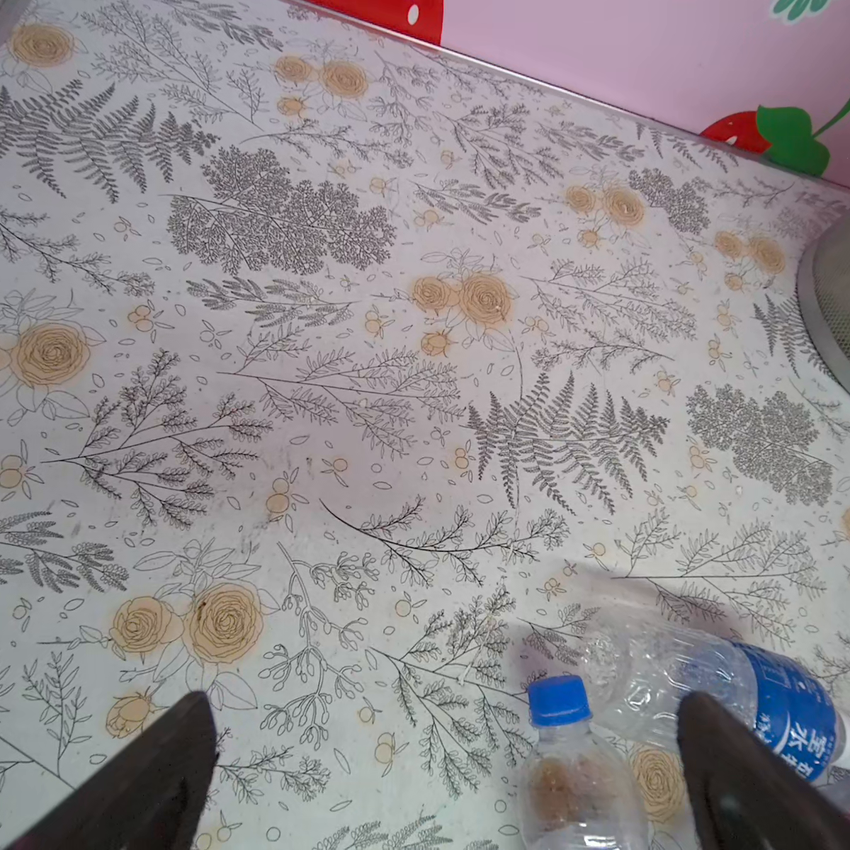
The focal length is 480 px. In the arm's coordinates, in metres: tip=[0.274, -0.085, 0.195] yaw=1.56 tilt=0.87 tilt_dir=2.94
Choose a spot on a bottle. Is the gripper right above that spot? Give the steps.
Bottle: at (647, 659)
Where the gripper would land: (378, 667)
Gap right in the picture: about 0.138 m
Gap up in the picture: about 0.003 m
Picture right, in the arm's axes = (cos(yaw), sin(yaw)) = (cos(1.56), sin(1.56)) = (0.011, 1.000)
Picture up, in the arm's axes = (-sin(yaw), cos(yaw)) = (-1.000, 0.011)
Move = gap right * picture right + gap up * picture up = 0.138 * (0.011, 1.000) + 0.003 * (-1.000, 0.011) = (-0.001, 0.138) m
New position = tip + move = (0.274, -0.085) + (-0.001, 0.138) = (0.273, 0.053) m
Distance to move = sqrt((-0.001)^2 + 0.138^2) = 0.138 m
Lined up (within 0.02 m)? 0.138 >= 0.02, so no
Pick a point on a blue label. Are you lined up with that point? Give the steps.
Blue label: at (792, 724)
Where the gripper would land: (378, 667)
Gap right in the picture: about 0.203 m
Gap up in the picture: about -0.025 m
Picture right, in the arm's axes = (cos(yaw), sin(yaw)) = (cos(1.56), sin(1.56)) = (0.011, 1.000)
Picture up, in the arm's axes = (-sin(yaw), cos(yaw)) = (-1.000, 0.011)
Move = gap right * picture right + gap up * picture up = 0.203 * (0.011, 1.000) + (-0.025) * (-1.000, 0.011) = (0.027, 0.203) m
New position = tip + move = (0.274, -0.085) + (0.027, 0.203) = (0.301, 0.118) m
Distance to move = sqrt(0.027^2 + 0.203^2) = 0.205 m
Lined up (within 0.02 m)? 0.205 >= 0.02, so no
